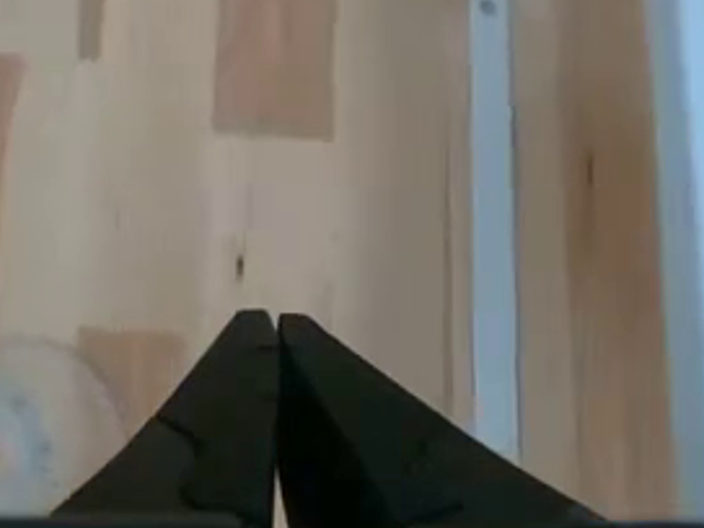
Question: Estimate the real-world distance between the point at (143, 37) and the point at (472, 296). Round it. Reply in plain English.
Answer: My estimate is 0.15 metres.

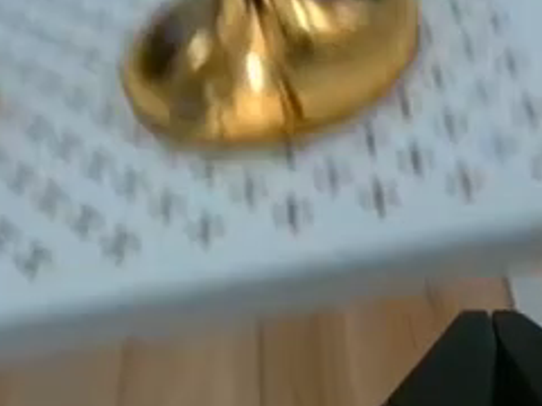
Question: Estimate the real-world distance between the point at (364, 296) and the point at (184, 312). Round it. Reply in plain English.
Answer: My estimate is 0.03 metres.

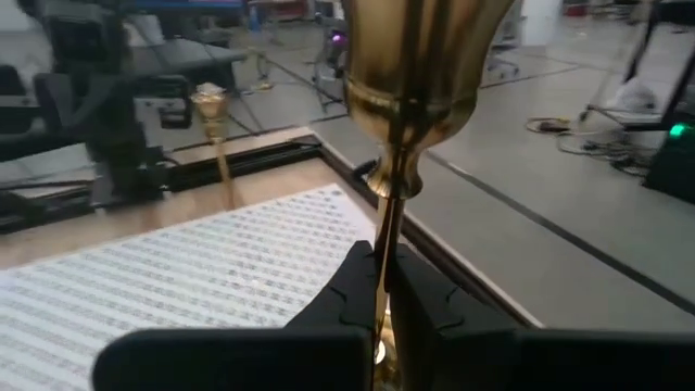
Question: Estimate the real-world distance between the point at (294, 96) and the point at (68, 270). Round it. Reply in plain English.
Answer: My estimate is 3.70 metres.

